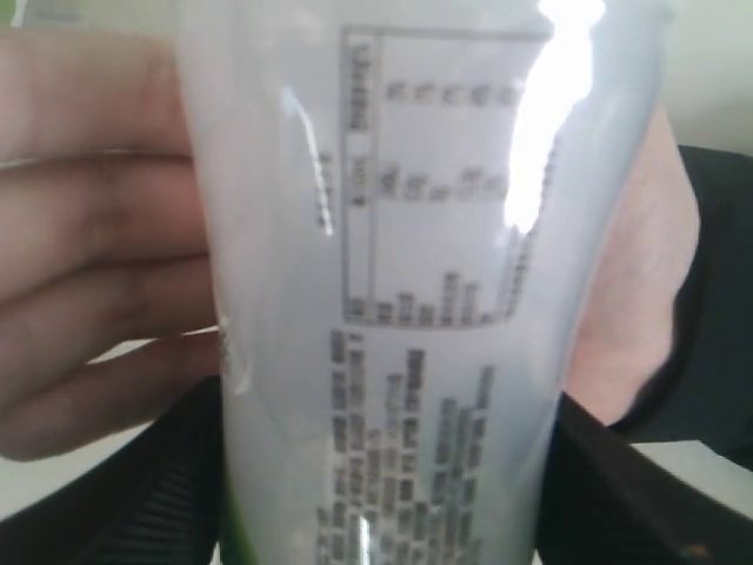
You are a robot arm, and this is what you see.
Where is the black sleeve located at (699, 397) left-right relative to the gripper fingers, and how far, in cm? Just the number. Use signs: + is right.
8.4
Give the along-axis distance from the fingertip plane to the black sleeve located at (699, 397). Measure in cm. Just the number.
2.6
